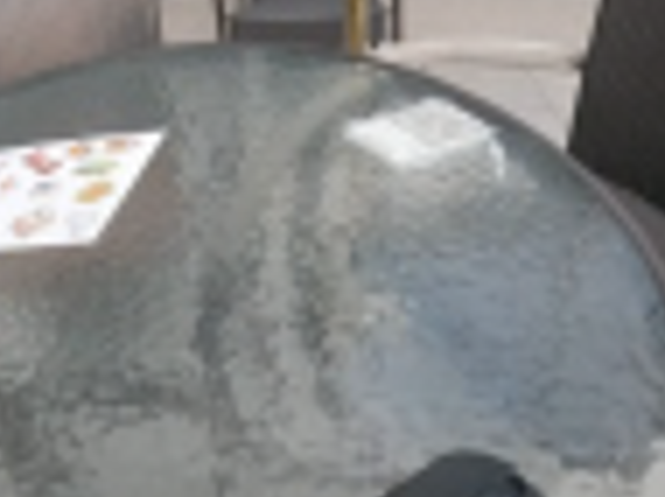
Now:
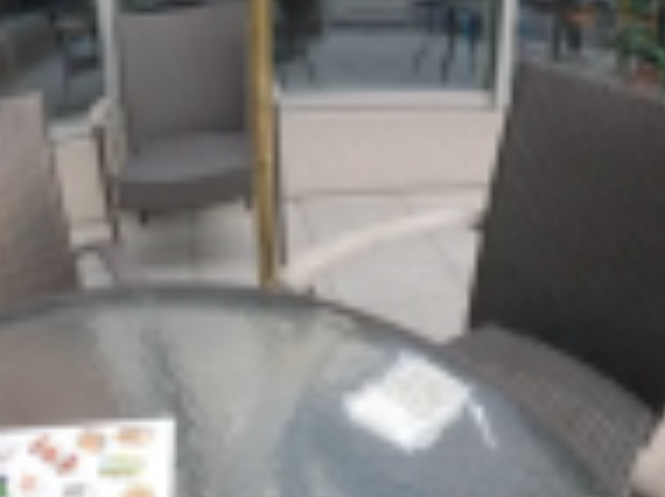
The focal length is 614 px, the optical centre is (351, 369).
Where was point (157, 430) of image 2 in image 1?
[144, 141]
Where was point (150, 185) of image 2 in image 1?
[265, 24]
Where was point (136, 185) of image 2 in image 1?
[251, 23]
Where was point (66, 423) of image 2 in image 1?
[63, 139]
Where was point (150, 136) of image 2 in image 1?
out of view
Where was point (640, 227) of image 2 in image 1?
out of view
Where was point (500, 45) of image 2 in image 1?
out of view
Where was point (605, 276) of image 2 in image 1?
out of view
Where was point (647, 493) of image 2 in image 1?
out of view
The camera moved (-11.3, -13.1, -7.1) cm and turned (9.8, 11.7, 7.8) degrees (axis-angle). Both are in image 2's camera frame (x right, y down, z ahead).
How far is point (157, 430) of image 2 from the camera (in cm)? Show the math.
In image 1: (144, 141)
Lens distortion: too large to triangulate
Depth by eye: about 50.3 cm
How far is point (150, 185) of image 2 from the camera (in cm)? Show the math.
In image 1: (265, 24)
Lens distortion: too large to triangulate
Depth by eye: about 188.6 cm
